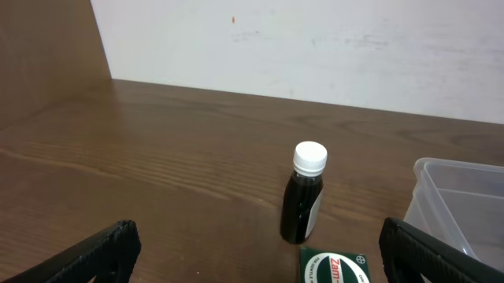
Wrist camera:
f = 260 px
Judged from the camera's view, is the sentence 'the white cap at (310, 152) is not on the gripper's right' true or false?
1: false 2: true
1
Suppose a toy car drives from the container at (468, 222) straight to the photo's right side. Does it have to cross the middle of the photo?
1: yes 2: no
2
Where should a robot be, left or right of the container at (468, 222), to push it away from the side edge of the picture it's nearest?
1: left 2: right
2
